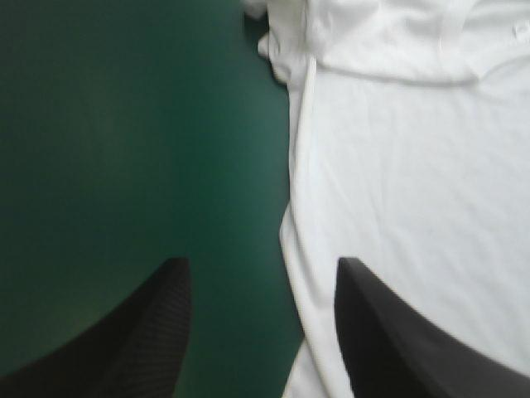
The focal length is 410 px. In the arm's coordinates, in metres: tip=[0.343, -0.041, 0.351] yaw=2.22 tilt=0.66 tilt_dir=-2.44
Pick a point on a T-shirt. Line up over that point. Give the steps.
T-shirt: pixel (409, 90)
Going straight down, the gripper lands at: (277, 297)
Error right in the picture ≈ 0.142 m
Error up in the picture ≈ 0.201 m
Picture right, in the arm's axes = (cos(yaw), sin(yaw)) = (cos(2.22), sin(2.22)) = (-0.605, 0.797)
Picture up, in the arm's axes = (-sin(yaw), cos(yaw)) = (-0.797, -0.605)
Move = error right * picture right + error up * picture up = 0.142 * (-0.605, 0.797) + 0.201 * (-0.797, -0.605) = (-0.246, -0.008) m
Goal = tip + move = (0.343, -0.041) + (-0.246, -0.008) = (0.097, -0.049) m
Length of the move = sqrt((-0.246)^2 + (-0.008)^2) = 0.246 m
Lined up before moving (within 0.02 m)? 0.246 >= 0.02, so no
